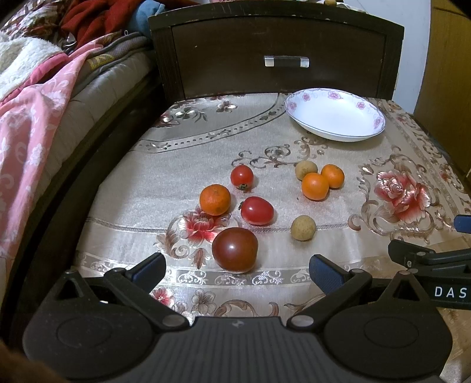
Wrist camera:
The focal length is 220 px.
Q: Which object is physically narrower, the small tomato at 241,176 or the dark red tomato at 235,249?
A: the small tomato
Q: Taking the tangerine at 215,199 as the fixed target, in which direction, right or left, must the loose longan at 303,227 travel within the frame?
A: left
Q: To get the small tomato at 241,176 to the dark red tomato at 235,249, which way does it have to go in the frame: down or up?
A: down
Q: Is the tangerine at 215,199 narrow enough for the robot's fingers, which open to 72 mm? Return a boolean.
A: true
